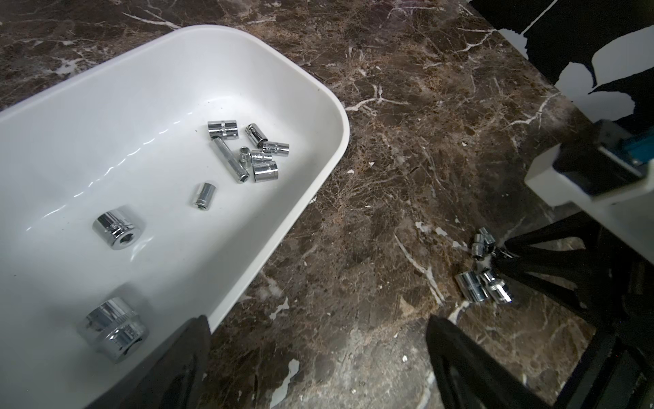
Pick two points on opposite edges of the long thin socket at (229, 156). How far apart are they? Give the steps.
True size: about 4.7 cm
Endpoints: (218, 137), (245, 180)
Size in the image = sqrt((245 - 218)^2 + (180 - 137)^2) = 51 px
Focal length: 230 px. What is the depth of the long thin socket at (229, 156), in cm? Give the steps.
Distance = focal length * true size / size in the image = 230 * 4.7 / 51 = 21.2 cm
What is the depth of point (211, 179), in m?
0.20
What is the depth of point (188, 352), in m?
0.08
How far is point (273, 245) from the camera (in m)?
0.13
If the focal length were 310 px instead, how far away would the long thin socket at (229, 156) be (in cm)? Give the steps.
Distance = focal length * true size / size in the image = 310 * 4.7 / 51 = 28.6 cm
